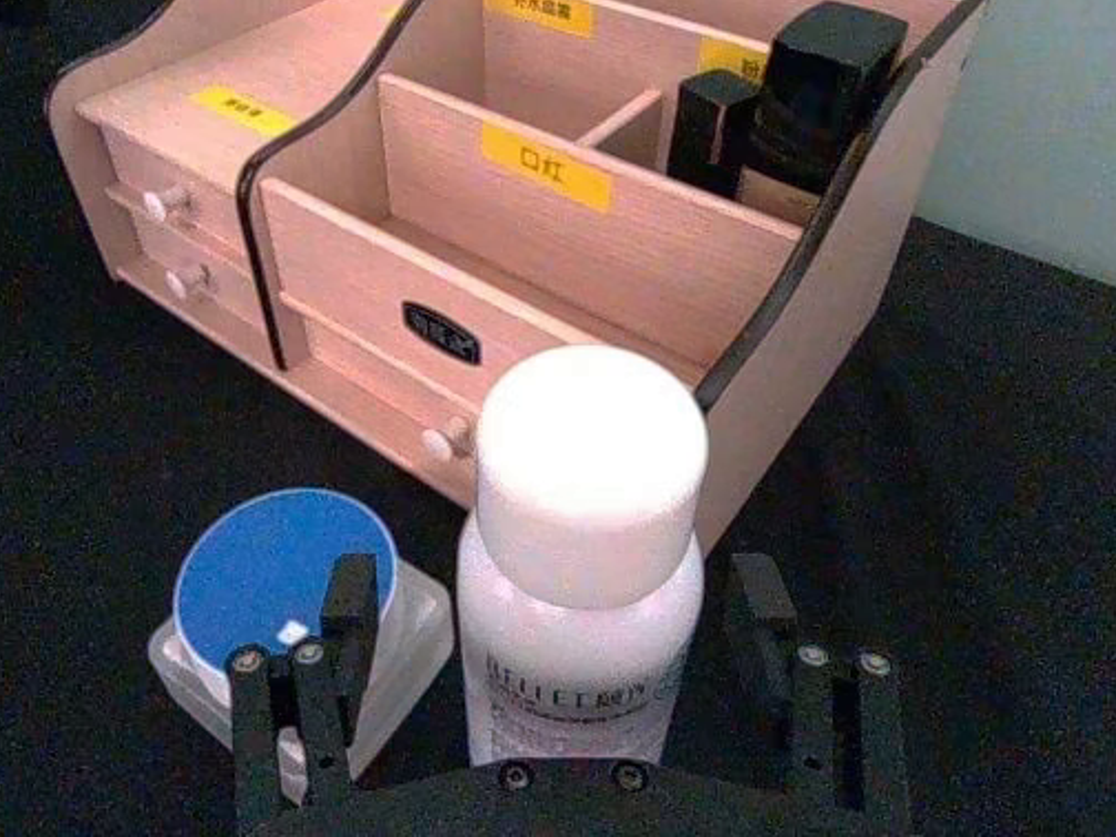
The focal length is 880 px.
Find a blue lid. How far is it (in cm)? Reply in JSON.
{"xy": [255, 576], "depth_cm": 21.2}
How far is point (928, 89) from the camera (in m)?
0.26
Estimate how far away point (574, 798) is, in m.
0.10
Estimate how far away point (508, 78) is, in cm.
34.8
